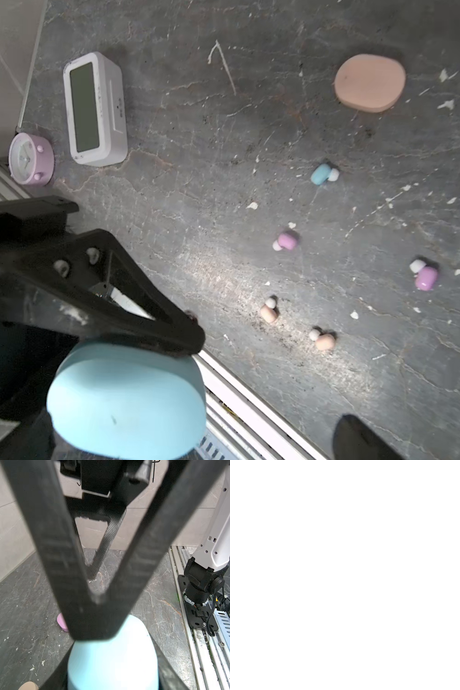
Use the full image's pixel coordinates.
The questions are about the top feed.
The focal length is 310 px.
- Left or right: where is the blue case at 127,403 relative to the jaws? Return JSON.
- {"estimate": "left"}
